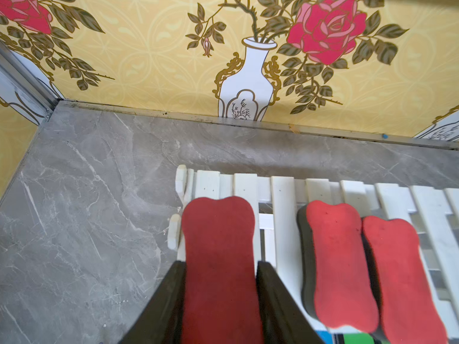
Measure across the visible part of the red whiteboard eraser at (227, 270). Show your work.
True size: about 2.9 cm
Edges: (185, 270), (254, 270)
Apparent size = 254 - 185 = 69 px
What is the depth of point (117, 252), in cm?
39.7
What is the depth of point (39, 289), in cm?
36.6
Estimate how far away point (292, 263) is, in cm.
14.5
